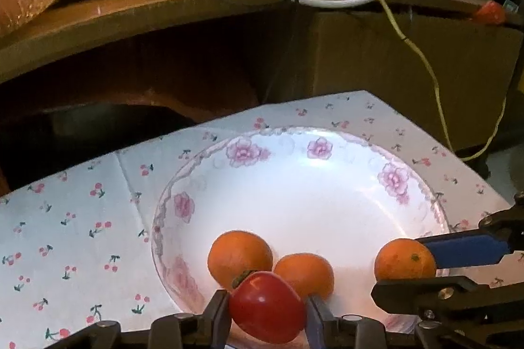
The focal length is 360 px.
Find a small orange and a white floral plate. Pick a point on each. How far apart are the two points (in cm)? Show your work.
Small orange: pixel (308, 274), depth ≈ 18.3 cm
White floral plate: pixel (327, 193), depth ≈ 25.9 cm
Difference in the image plane ≈ 5.3 cm
Depth difference = 25.9 − 18.3 = 7.6 cm
Straight-line distance = √(difference in the image plane² + depth difference²) = √(5.3² + 7.6²) = 9.3 cm
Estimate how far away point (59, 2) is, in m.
0.278
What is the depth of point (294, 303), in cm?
14.6
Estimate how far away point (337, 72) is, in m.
0.368
